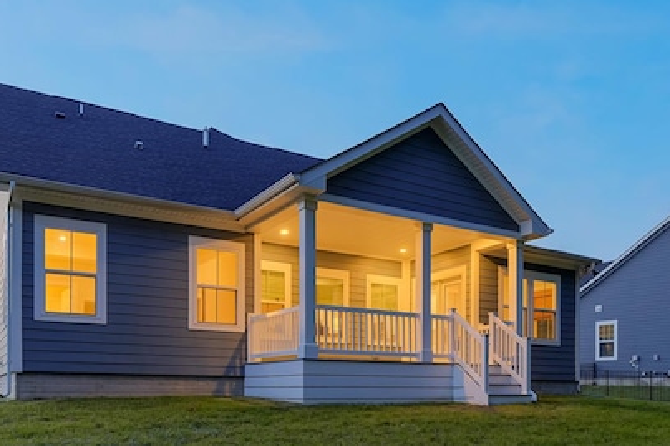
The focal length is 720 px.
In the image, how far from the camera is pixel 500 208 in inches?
518

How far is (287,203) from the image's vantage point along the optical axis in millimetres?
11244

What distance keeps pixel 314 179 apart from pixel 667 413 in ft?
22.0

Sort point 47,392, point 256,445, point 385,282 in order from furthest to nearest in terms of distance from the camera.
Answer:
point 385,282 → point 47,392 → point 256,445

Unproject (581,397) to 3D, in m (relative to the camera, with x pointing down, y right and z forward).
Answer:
(3.51, 4.98, 14.58)

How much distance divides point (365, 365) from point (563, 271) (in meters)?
6.85

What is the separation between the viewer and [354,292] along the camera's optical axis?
1464 cm

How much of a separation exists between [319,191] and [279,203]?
0.90m

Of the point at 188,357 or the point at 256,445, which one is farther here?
the point at 188,357

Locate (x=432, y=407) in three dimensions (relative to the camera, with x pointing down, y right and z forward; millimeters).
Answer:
(2725, 1446, 10789)

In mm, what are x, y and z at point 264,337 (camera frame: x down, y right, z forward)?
(1882, -1159, 12018)

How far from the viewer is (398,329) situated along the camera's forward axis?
468 inches

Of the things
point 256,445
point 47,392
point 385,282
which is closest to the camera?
point 256,445

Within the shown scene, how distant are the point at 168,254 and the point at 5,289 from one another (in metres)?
2.43

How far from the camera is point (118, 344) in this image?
11.3m

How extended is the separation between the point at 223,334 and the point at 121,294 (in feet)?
6.10

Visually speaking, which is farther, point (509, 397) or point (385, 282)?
point (385, 282)

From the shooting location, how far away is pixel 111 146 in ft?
44.1

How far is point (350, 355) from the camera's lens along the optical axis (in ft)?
37.8

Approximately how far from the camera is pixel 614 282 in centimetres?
2723

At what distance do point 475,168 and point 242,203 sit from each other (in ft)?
13.8

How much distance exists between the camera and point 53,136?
507 inches
